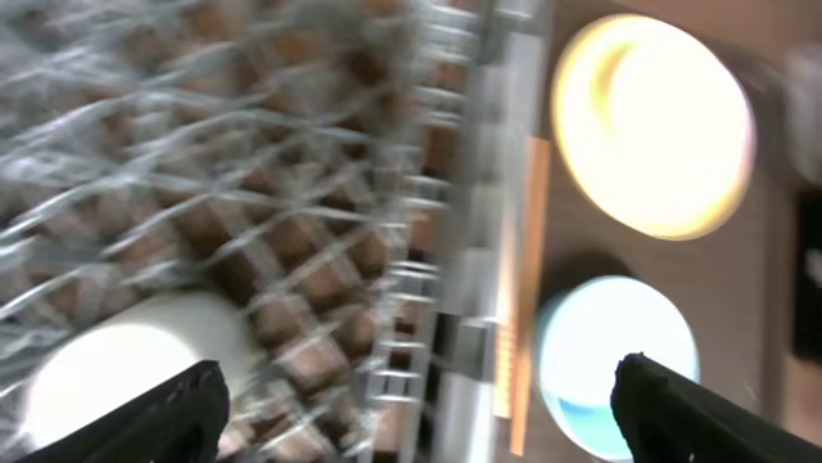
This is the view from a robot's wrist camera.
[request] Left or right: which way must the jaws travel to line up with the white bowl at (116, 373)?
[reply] To bring the tool in line with the white bowl at (116, 373), nudge it left.
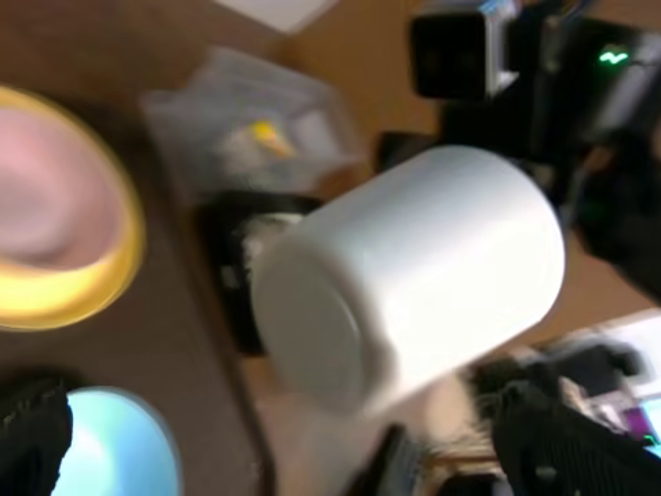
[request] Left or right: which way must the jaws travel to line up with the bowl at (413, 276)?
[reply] To bring the tool in line with the bowl at (413, 276), nudge it right.
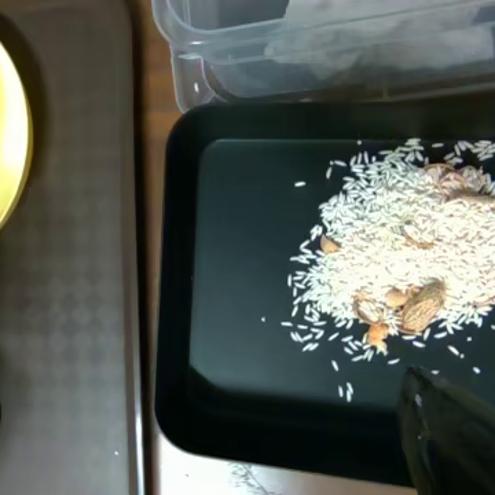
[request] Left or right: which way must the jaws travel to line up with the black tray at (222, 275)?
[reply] To bring the tool in line with the black tray at (222, 275), nudge it right.
